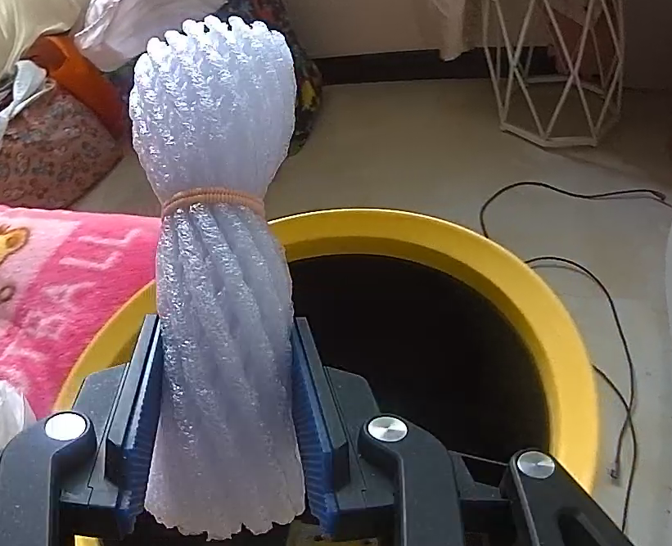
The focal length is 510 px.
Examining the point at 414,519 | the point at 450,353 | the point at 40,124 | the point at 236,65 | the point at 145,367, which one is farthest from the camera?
the point at 40,124

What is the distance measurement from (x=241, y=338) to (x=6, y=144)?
1441 mm

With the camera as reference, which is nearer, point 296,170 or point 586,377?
point 586,377

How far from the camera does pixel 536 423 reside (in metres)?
0.22

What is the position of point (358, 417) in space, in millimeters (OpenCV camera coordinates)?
(5, 27, 94)

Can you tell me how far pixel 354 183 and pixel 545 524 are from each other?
1.14 m

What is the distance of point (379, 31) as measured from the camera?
4.316ft

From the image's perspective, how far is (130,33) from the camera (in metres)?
0.97

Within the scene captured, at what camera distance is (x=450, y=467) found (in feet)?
0.26

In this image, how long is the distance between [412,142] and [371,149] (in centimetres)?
10.7

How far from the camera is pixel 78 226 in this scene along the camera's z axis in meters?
0.41

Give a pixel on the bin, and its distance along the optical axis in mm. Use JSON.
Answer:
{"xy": [556, 327], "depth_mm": 219}

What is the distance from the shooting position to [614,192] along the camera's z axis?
3.097 feet

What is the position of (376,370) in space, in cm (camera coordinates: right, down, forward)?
(2.9, 6.8, 34.6)

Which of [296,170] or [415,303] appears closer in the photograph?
[415,303]

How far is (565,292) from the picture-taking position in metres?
0.83

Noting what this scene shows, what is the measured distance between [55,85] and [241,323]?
5.218ft

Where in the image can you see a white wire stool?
[552,56]

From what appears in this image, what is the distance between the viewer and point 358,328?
32.8cm
